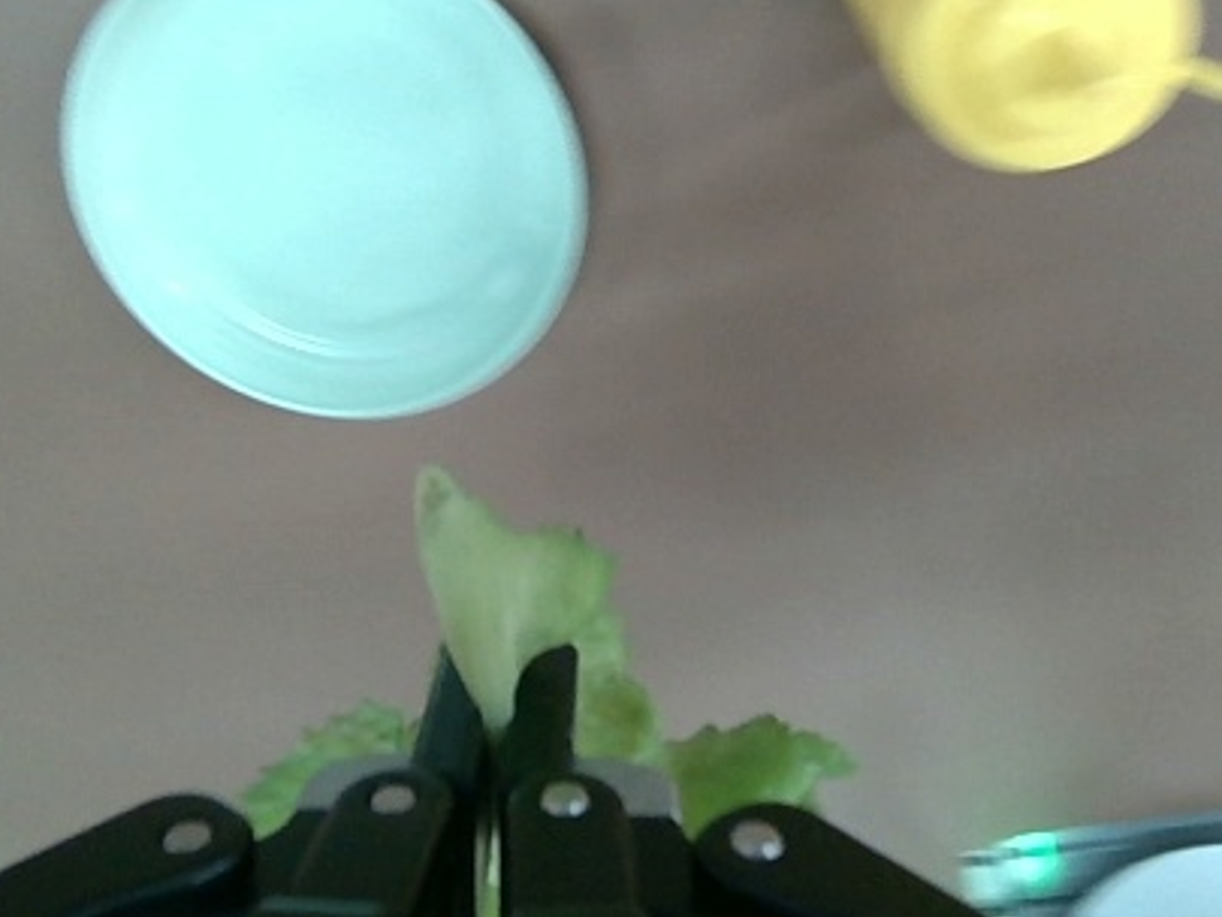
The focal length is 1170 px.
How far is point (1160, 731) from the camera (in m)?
0.56
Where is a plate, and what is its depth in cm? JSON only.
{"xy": [327, 161], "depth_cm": 46.0}
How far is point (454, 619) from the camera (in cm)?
14.1
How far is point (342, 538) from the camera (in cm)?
54.6
